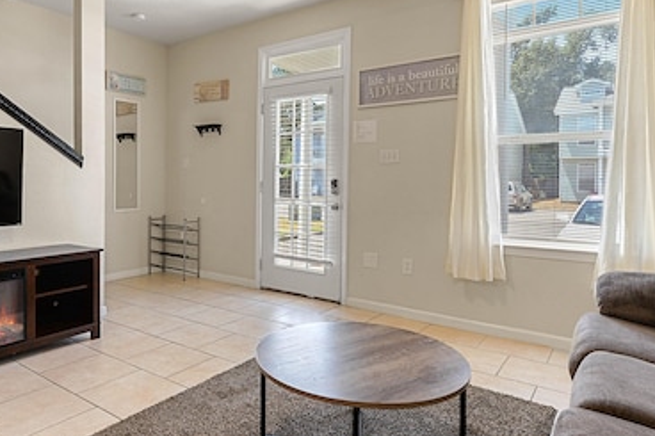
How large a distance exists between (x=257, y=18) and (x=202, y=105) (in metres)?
1.12

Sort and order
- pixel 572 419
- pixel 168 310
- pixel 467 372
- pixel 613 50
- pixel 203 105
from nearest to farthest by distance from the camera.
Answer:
1. pixel 572 419
2. pixel 467 372
3. pixel 613 50
4. pixel 168 310
5. pixel 203 105

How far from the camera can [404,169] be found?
3.88m

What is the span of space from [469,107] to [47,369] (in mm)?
3166

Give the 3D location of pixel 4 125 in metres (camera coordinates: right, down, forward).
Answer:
(-2.19, -0.63, 2.98)

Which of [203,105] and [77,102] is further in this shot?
[203,105]

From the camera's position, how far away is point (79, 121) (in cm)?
341

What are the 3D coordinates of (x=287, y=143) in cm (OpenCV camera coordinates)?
(-41, -72, 453)

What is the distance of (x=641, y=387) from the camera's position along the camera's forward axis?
165 cm

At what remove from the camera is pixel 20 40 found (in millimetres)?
3766

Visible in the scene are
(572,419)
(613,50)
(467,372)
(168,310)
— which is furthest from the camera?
(168,310)

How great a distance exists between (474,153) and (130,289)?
132 inches

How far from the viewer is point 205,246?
520 centimetres

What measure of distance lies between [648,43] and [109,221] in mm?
4712

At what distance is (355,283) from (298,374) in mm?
2524

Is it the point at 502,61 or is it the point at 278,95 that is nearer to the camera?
the point at 502,61

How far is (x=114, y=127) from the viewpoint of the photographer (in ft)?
16.0

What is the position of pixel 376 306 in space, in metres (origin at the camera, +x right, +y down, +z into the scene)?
(0.37, 0.72, 4.11)

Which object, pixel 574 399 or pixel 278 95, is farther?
pixel 278 95

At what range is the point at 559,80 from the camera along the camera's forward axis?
3.31 meters

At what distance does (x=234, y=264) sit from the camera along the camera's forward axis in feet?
16.4

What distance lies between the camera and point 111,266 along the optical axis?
16.1 feet

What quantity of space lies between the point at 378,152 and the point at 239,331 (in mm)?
1797
